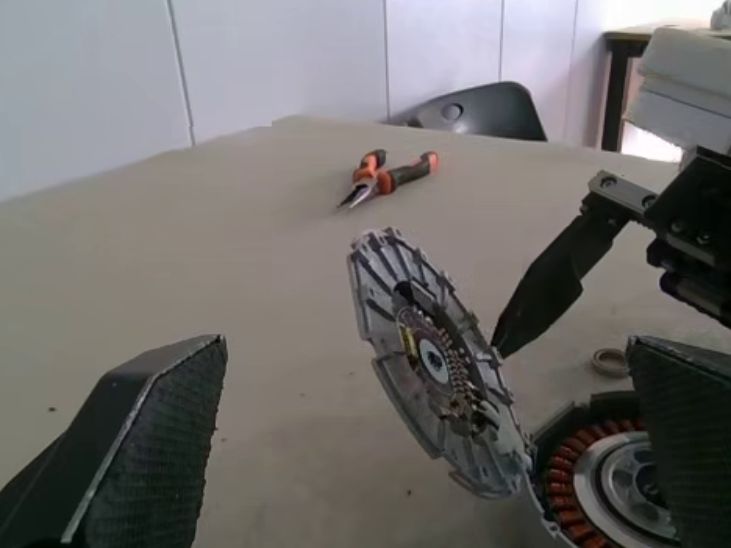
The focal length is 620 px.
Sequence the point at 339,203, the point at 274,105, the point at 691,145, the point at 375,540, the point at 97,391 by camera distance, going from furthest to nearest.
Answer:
1. the point at 274,105
2. the point at 339,203
3. the point at 375,540
4. the point at 691,145
5. the point at 97,391

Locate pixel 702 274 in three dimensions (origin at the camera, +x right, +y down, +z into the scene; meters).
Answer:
(0.126, 0.000, 0.226)

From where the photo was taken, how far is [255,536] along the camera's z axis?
220mm

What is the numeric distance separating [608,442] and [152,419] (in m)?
0.18

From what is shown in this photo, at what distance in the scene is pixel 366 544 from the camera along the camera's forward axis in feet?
0.70

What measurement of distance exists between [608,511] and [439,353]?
7.4 centimetres

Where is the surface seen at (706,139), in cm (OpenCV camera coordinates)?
(9.2, -3.6, 16.5)

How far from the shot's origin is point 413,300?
196 millimetres

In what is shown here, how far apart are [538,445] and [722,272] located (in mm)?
93

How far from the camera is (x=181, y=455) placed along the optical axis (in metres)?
0.08

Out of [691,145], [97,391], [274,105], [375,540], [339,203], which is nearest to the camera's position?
[97,391]

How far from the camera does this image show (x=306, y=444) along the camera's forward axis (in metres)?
0.26

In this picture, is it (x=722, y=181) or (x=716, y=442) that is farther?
(x=722, y=181)

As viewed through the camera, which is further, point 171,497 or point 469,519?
point 469,519

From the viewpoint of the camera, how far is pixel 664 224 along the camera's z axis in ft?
0.69

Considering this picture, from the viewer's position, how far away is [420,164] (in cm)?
61.0

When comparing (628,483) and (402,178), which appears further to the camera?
(402,178)

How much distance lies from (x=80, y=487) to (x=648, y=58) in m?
0.17

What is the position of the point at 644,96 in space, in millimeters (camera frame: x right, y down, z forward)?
(81, -52, 179)

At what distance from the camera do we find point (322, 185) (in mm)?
610

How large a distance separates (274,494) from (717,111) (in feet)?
0.66

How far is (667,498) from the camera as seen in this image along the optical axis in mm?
89

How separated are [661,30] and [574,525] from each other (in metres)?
0.15
